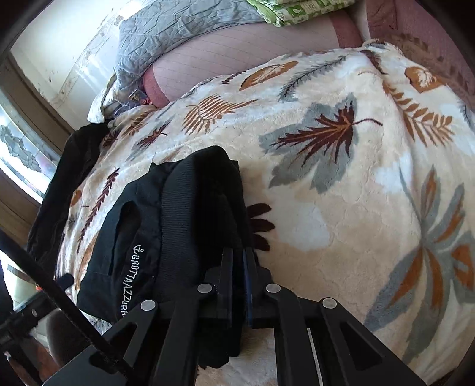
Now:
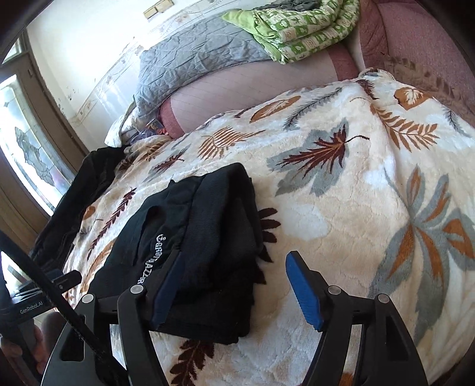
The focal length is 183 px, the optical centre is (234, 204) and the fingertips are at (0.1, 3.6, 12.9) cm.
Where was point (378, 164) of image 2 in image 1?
[393, 161]
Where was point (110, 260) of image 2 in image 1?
[91, 268]
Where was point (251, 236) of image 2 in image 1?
[239, 241]
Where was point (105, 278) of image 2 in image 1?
[88, 291]
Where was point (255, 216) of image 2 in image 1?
[244, 214]
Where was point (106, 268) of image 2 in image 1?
[88, 278]
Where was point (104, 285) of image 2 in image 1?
[88, 300]
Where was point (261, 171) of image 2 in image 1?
[253, 152]
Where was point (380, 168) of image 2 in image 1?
[395, 166]
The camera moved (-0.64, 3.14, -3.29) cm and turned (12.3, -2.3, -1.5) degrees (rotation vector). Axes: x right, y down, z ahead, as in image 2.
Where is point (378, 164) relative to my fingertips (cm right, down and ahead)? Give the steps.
Match in image 1: (393, 161)
Lens distortion: large, but it has little effect on this depth
Without the rotation = (393, 161) rotated by (-12.3, 2.3, 1.5) degrees = (403, 205)
Disparity in y = 205 - 164 = 41 px
Pixels from centre = 205 - 204 = 1 px
Depth = (focal length × move down - pixels from centre × move ahead) / disparity = (183 × 3.14 - 1 × (-3.29)) / 41 = (574.62 - (-3.29)) / 41 = 577.91 / 41 = 14.1 cm
Right of the camera ≈ 14.8 cm
Down from the camera ≈ -4.1 cm
From the fingertips = (right, down, depth) - fingertips = (14.8, -4.1, 14.1) - (0.1, 3.6, 12.9) = (14.7, -7.7, 1.2) cm
Between the fingers? no
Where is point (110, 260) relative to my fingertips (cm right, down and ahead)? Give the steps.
Match in image 1: (91, 268)
Lens distortion: too large to triangulate
Depth ≈ 16.7 cm
Right of the camera ≈ -14.2 cm
Down from the camera ≈ 6.4 cm
From the fingertips = (right, down, depth) - fingertips = (-14.2, 6.4, 16.7) - (0.1, 3.6, 12.9) = (-14.3, 2.8, 3.8) cm
Between the fingers? no
